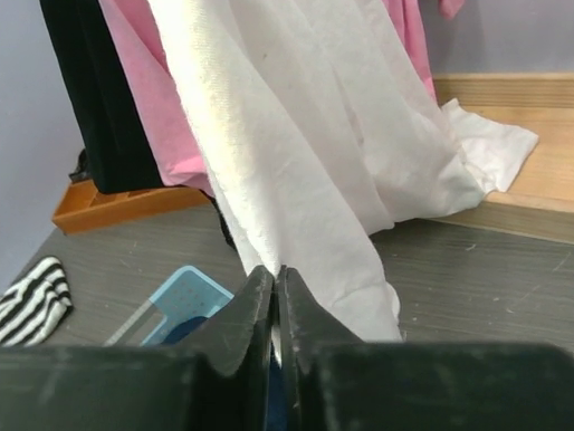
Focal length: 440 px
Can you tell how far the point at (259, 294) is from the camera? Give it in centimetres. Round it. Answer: I'd estimate 11 centimetres.
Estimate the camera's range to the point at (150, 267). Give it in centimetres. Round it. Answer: 69 centimetres or so.
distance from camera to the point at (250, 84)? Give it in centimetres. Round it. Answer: Approximately 15 centimetres.
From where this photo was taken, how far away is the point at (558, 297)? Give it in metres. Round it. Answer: The camera is 0.44 metres from the point at (558, 297).
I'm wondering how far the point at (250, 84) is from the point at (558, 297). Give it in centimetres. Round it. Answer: 43 centimetres
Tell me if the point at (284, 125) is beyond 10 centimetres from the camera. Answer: yes
